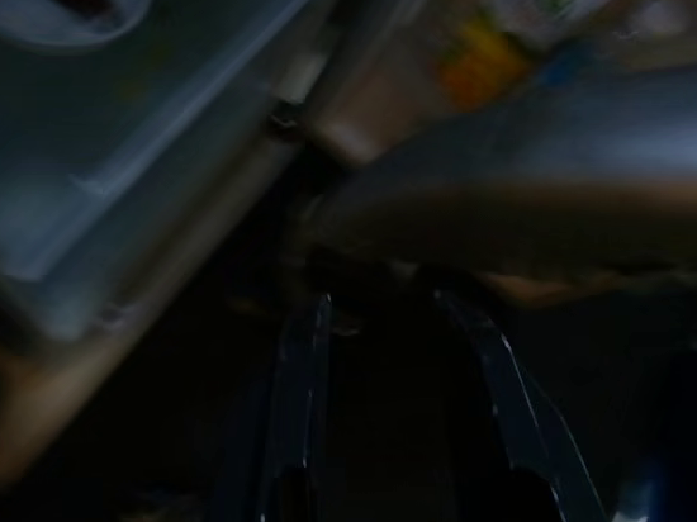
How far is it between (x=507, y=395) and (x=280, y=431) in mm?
33

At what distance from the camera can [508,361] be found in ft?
0.270

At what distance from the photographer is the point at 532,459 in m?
0.068

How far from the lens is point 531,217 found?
0.200 m

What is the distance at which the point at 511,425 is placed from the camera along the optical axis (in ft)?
0.236

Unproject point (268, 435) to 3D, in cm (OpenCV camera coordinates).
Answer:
(-1.1, 2.4, 7.1)

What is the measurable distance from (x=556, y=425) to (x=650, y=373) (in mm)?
946

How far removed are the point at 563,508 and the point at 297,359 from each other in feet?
0.139

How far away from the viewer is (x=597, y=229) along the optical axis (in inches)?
7.46

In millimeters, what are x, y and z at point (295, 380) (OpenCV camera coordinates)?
(-8, 18, 79)

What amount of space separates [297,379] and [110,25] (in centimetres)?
45.1

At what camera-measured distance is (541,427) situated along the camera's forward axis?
72mm

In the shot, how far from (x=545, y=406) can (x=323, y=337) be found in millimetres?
37

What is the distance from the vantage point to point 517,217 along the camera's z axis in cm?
20.4

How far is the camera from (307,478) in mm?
68

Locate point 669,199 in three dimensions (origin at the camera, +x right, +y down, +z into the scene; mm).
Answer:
(107, -20, 170)

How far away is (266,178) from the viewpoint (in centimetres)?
82.9
